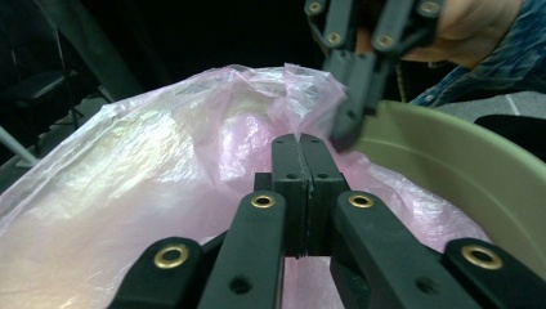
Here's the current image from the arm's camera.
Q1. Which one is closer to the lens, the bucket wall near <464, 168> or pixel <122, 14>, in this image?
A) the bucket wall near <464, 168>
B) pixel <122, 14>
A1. A

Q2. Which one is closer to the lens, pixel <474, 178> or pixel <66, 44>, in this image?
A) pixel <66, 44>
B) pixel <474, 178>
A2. B

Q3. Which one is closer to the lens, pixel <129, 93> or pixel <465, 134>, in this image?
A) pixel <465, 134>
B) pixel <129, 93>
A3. A

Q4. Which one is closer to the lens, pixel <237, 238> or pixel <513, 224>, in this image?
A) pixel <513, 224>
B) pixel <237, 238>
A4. B

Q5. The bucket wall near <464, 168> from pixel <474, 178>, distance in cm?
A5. 0.8cm

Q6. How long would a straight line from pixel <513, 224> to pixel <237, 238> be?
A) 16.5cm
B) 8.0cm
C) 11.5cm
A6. A

